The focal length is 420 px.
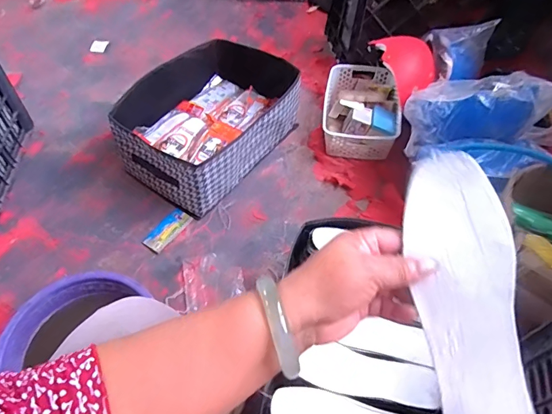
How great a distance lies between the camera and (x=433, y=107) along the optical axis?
88.7 centimetres

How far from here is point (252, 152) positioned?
1023mm

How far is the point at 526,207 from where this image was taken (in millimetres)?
805

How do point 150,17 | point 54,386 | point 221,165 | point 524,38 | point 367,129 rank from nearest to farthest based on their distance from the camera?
point 54,386
point 221,165
point 367,129
point 524,38
point 150,17

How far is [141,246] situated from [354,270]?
2.472 feet

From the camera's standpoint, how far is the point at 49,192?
42.11 inches

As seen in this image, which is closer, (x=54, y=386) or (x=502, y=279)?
(x=54, y=386)

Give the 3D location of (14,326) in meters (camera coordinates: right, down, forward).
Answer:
(-0.491, 0.224, 0.743)

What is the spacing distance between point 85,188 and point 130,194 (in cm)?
14.4

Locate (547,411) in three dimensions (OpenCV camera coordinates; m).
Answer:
(0.320, 0.243, 0.518)

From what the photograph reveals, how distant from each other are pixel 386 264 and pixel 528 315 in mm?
484

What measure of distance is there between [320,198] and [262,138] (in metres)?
0.208

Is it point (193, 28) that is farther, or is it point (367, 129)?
point (193, 28)

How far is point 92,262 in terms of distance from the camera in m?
0.918

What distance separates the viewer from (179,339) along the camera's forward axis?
29.1cm

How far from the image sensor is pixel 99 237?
993 mm

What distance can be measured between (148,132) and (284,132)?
0.364 meters

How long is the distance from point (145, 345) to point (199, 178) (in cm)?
61.2

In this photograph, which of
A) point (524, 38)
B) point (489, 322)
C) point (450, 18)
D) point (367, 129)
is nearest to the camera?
point (489, 322)

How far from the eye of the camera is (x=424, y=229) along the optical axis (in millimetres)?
330

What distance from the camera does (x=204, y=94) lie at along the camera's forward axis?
3.892ft

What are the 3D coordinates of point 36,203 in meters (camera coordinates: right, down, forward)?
(-0.634, -0.009, 1.052)

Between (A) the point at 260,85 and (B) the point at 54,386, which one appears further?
(A) the point at 260,85
